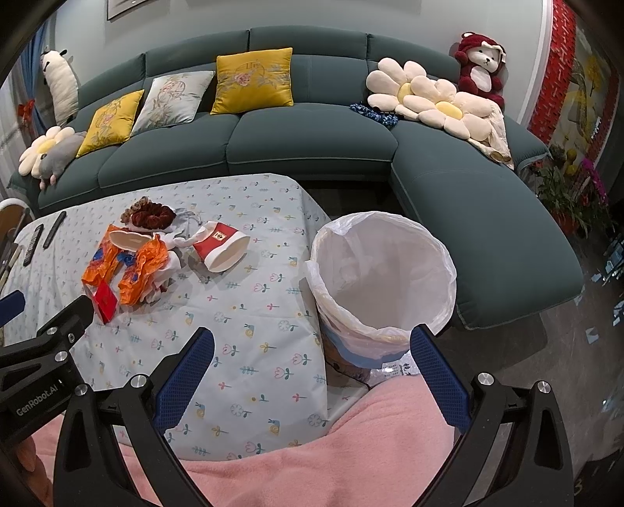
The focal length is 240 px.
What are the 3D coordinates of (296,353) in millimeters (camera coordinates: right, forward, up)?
(-23, 308, -121)

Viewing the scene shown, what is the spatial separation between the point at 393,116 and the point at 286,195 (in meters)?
0.94

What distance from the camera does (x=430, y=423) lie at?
18.9 cm

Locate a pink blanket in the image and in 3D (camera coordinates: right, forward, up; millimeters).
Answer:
(312, 449), at (-1, 200, -197)

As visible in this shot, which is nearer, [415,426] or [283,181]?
[415,426]

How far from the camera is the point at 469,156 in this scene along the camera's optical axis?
0.82 meters

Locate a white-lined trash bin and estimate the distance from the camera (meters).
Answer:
(384, 281), 0.541 meters

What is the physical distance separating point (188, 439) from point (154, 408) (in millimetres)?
264

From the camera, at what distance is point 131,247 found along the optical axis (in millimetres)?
352

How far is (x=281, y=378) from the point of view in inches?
11.23

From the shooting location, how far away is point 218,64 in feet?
3.08

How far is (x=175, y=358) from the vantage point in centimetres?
7.8

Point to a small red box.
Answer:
(104, 300)

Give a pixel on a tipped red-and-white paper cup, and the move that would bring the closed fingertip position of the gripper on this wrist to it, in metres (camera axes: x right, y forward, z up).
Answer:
[220,246], offset (-0.150, 0.240, 0.062)

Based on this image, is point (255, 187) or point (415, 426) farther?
point (255, 187)

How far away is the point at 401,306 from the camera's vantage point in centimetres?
50.7

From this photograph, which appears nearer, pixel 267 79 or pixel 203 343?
pixel 203 343

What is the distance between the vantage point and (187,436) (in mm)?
219

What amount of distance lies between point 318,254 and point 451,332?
728 mm

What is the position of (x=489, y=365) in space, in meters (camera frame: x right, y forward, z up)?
(0.698, 0.709, -0.410)

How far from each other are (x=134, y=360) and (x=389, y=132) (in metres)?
1.16
